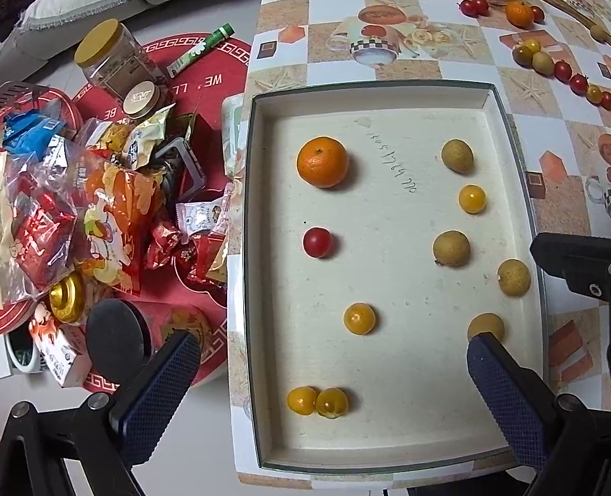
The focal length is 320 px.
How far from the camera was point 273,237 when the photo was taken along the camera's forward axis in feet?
0.83

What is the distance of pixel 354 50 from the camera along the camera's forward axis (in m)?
0.28

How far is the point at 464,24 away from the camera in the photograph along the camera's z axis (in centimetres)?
26.8

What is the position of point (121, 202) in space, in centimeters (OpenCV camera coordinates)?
(-24.9, -5.9, 38.2)

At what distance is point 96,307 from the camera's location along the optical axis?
0.31 metres

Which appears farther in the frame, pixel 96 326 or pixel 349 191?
pixel 96 326

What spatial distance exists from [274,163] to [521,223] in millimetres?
208

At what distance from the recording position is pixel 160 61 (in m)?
0.58

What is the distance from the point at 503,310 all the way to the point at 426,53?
0.26 m

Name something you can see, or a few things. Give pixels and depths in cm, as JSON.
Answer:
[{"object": "red cherry tomato", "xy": [317, 242], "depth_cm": 22.8}, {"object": "cream tray", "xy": [277, 452], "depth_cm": 21.4}]

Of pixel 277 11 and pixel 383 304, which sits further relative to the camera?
pixel 277 11

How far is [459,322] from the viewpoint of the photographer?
0.22m

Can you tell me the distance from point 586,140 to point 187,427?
3.373ft

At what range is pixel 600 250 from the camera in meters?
0.07

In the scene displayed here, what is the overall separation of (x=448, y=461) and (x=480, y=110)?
29.5 cm

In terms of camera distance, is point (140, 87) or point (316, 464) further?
point (140, 87)

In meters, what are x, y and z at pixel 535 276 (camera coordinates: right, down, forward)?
(0.165, 0.022, 0.190)

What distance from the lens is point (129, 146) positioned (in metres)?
0.45
